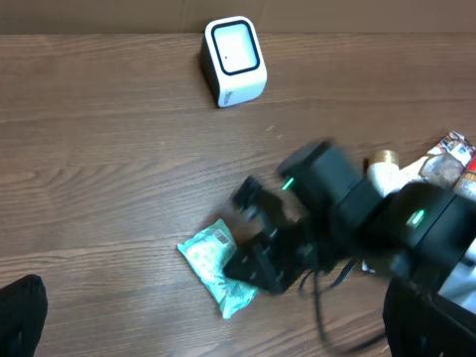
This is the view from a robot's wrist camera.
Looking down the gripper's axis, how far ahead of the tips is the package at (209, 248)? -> 314mm
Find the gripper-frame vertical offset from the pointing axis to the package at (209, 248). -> down: 230mm
